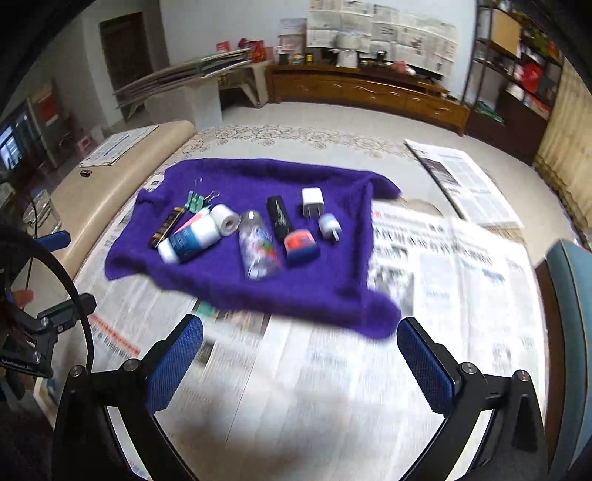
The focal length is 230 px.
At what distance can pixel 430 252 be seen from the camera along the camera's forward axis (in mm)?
266

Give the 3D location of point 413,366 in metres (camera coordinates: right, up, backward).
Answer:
(0.050, -0.050, -0.083)

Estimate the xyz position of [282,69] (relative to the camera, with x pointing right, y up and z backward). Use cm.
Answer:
(-16.3, 162.7, -154.4)

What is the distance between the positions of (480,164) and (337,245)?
1.714m

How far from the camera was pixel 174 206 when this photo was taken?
1.063 ft

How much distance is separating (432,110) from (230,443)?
7.346 feet

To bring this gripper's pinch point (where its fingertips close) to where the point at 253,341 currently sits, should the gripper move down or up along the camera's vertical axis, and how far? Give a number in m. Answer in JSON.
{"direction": "down", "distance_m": 0.051}

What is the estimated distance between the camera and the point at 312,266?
254 mm

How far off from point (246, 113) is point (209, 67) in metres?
0.751

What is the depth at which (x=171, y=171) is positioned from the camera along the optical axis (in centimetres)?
33.6

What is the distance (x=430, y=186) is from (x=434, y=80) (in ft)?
6.399

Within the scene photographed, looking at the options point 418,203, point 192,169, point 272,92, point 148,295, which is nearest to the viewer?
point 148,295

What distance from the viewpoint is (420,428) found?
5.80 inches

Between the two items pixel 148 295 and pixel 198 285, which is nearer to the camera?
pixel 198 285

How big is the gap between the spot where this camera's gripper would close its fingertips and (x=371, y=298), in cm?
8.8

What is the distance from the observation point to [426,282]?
0.794ft

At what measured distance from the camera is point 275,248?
0.270 metres

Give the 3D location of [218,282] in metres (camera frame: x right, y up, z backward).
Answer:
(-0.079, -0.028, -0.208)

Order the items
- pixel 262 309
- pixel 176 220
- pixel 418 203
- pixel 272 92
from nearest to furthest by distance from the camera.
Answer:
pixel 262 309 → pixel 176 220 → pixel 418 203 → pixel 272 92

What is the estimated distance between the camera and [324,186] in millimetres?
323

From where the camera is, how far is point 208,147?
0.455 meters

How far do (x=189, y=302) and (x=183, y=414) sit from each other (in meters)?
0.126

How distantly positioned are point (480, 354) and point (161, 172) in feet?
2.060

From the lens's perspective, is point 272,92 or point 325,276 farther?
point 272,92

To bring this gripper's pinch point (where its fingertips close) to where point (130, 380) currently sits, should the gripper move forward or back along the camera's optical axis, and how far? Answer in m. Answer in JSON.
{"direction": "back", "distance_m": 0.076}

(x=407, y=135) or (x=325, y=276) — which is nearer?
(x=325, y=276)

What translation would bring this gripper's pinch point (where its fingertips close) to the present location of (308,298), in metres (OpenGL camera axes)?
(0.006, -0.003, -0.069)
